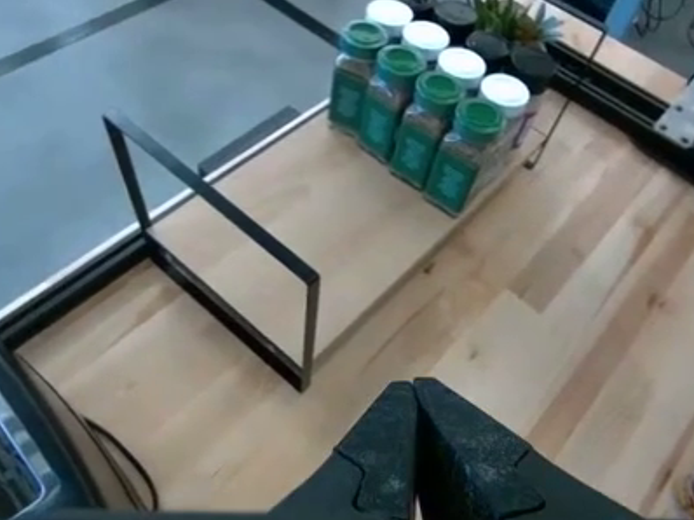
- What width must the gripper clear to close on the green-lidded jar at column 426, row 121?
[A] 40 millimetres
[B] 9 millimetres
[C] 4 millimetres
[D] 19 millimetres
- [A]
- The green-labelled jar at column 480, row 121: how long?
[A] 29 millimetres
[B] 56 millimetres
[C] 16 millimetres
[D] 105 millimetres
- [D]
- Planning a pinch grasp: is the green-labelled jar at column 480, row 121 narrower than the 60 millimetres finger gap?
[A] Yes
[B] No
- [A]
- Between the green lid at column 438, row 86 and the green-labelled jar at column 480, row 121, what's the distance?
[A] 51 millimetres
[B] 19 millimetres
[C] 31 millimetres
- [A]
